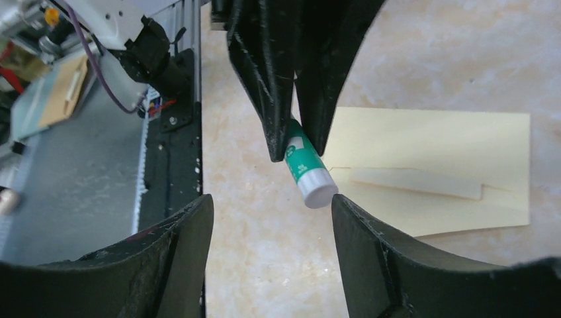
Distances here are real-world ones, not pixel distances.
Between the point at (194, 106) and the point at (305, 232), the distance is 32 centimetres.
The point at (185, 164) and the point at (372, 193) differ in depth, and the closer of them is the point at (372, 193).
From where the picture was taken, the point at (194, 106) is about 53 centimetres away.
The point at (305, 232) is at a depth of 36 centimetres.
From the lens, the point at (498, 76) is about 34 centimetres away.
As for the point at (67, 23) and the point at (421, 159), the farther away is the point at (67, 23).
